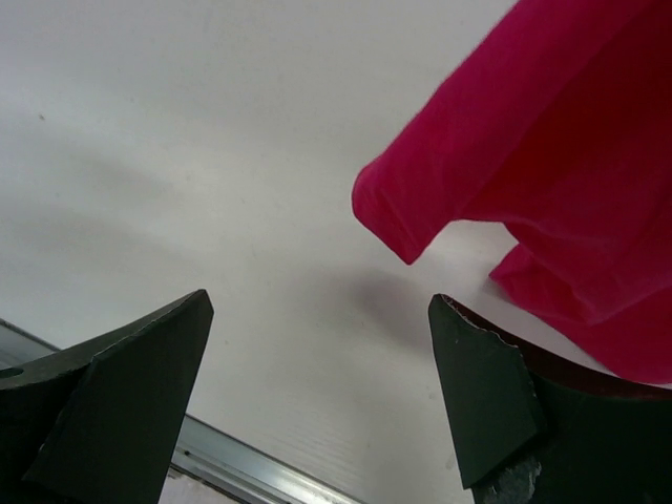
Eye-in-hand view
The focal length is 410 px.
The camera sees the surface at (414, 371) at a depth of 35.8 centimetres.
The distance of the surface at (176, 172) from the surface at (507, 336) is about 40.5 centimetres.
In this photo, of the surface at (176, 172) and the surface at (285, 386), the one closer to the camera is the surface at (285, 386).
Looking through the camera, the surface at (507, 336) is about 10.4 centimetres away.
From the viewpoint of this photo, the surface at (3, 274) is 41.5 centimetres away.
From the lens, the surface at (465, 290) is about 37.5 centimetres away.
